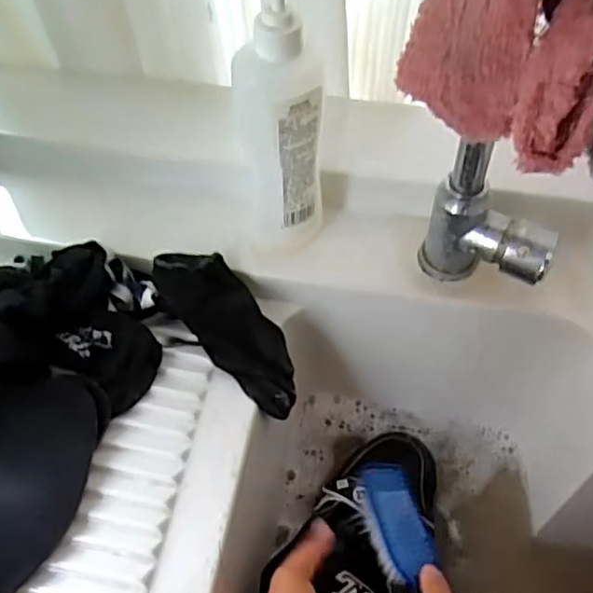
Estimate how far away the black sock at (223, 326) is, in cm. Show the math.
Endpoints: (156, 256), (295, 403)
True size ≈ 16.0 cm
Size in pixels = √((295 - 156)² + (403 - 256)²) = 202 px
Focal length ≈ 640 px
Distance = focal length · true size / size in pixels = 640 · 16.0 / 202 = 50.7 cm
